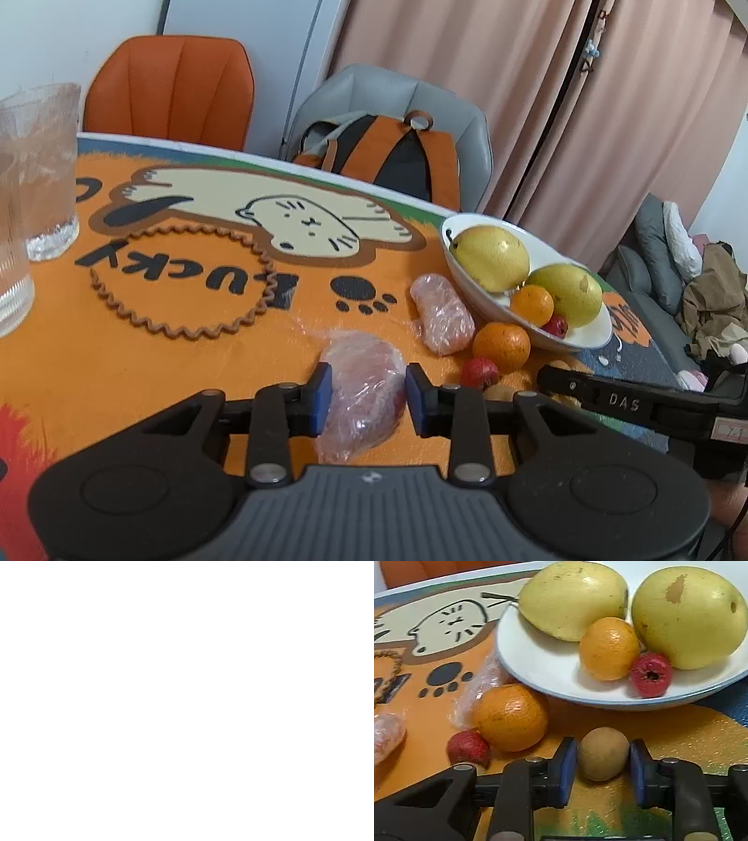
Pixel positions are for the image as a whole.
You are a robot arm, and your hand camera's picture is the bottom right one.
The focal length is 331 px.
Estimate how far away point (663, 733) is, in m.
0.181
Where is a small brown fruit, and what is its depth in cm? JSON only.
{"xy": [602, 759], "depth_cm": 14.1}
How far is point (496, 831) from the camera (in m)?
0.059
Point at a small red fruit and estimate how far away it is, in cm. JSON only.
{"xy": [651, 675], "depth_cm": 18.4}
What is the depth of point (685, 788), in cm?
8.1
